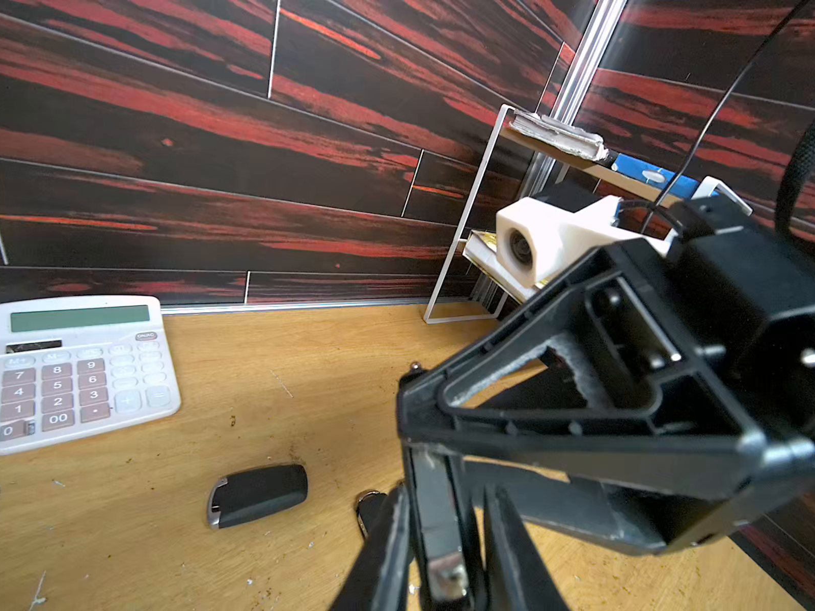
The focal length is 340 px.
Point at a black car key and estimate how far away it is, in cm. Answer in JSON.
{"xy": [250, 495], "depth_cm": 28.7}
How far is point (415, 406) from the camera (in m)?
0.098
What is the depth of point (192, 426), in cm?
33.2
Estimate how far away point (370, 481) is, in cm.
35.2
